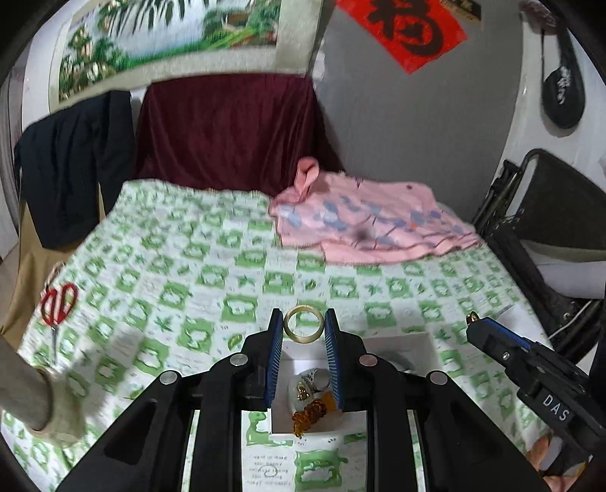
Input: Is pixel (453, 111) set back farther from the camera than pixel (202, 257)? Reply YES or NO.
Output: YES
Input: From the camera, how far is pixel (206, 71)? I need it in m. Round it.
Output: 0.46 meters
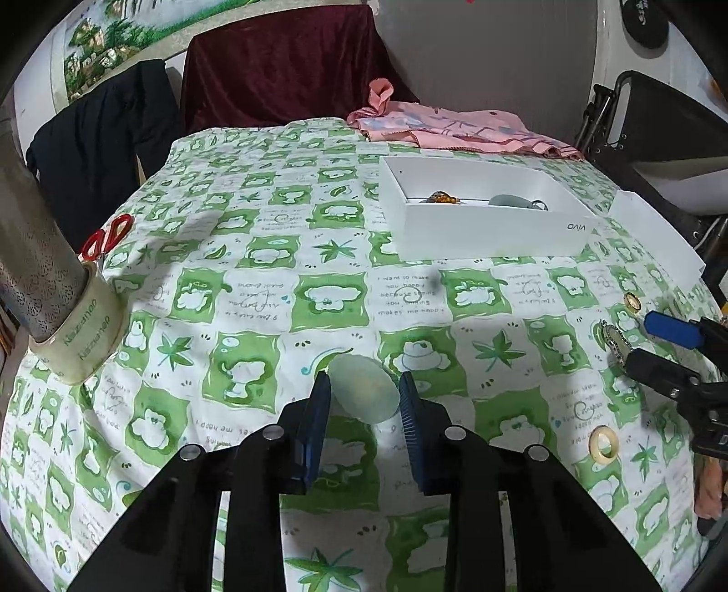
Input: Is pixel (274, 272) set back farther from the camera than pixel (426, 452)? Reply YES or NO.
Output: YES
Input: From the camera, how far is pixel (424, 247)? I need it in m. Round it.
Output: 0.19 meters
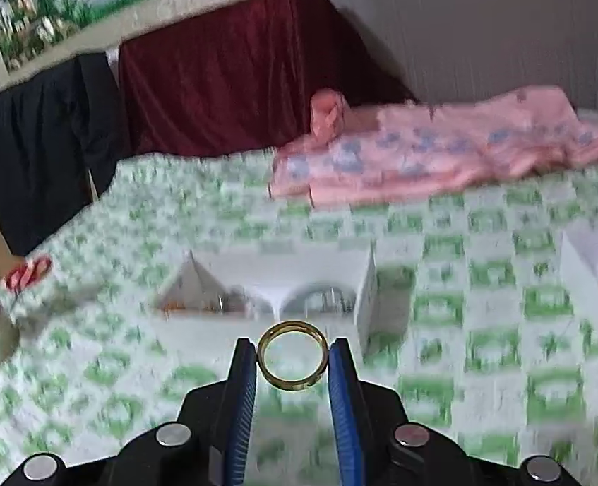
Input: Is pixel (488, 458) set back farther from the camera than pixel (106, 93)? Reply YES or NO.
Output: NO
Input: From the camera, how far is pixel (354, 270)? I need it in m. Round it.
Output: 0.39 meters
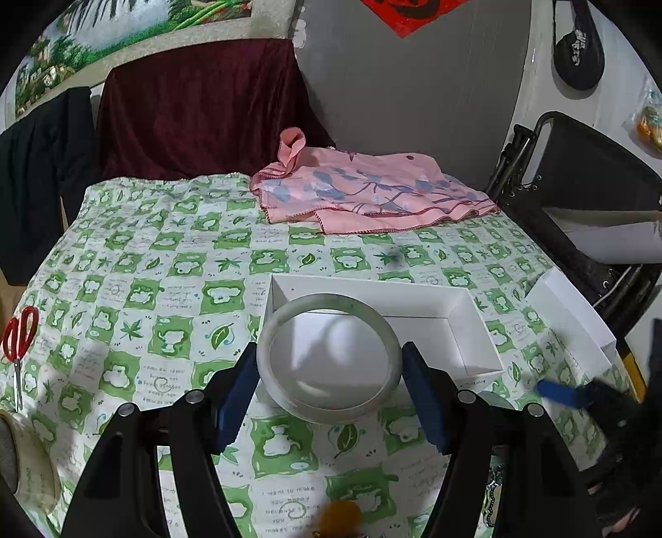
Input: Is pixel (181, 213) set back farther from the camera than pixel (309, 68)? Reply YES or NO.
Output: NO
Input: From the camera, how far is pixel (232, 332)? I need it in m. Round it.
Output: 0.20 meters
